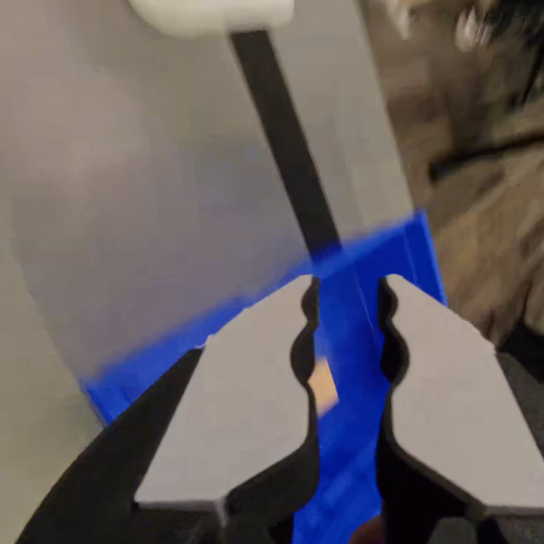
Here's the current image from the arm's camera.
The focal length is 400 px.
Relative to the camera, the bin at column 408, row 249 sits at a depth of 38.1 centimeters.
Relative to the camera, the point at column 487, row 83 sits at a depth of 207.2 centimeters.
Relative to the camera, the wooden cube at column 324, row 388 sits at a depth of 36.2 centimeters.
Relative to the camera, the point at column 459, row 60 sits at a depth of 191.6 centimeters.
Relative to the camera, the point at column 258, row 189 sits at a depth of 38.7 centimeters.
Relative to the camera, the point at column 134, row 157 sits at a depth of 32.9 centimeters.
